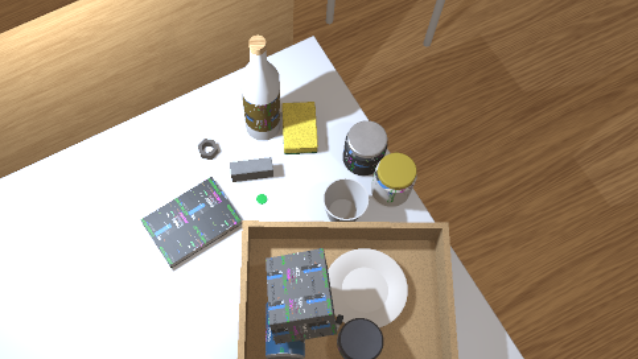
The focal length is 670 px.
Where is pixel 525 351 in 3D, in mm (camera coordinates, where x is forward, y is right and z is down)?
(2143, 654, 549)

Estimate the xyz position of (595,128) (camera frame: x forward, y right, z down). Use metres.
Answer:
(2.485, 0.981, -0.177)

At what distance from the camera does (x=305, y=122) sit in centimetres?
144.3

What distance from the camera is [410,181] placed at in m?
1.321

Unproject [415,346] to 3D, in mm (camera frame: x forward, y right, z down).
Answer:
(1285, 186, 322)

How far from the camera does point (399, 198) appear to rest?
1362 millimetres

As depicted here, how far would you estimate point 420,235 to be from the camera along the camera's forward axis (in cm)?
134.7

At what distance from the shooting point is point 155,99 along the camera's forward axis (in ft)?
5.461

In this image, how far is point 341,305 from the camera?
1301 mm

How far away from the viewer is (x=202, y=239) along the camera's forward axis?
1335 millimetres

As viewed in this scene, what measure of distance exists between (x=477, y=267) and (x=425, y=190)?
1.034 ft

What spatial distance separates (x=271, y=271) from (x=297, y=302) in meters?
0.097

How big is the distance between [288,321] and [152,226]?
0.391m

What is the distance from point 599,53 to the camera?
261.7 centimetres

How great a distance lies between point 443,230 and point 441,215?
1.029 metres

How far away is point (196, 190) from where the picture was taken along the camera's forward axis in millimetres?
1379
